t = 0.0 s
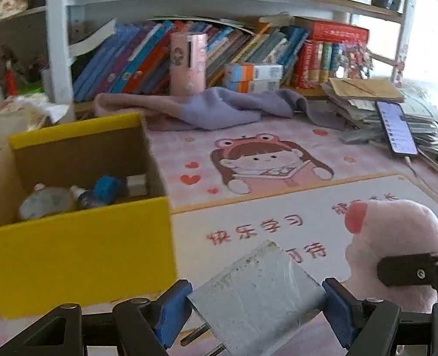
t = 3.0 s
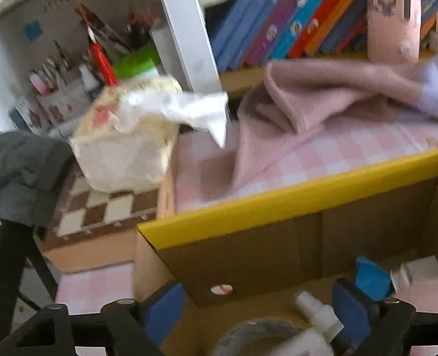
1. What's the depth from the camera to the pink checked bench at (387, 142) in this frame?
14.2 inches
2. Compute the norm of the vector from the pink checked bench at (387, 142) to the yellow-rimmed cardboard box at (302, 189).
9.7 inches
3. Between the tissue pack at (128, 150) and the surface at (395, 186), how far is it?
9.0 inches
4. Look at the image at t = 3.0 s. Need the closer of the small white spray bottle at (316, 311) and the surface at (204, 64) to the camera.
the small white spray bottle at (316, 311)
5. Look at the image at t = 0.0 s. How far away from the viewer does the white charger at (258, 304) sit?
4.7 inches
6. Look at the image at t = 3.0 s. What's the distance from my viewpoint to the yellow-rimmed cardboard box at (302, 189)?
7.2 inches
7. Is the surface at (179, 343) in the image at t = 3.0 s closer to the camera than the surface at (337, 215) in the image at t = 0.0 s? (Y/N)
Y
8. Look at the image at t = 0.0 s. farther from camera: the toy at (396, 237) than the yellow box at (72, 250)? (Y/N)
N
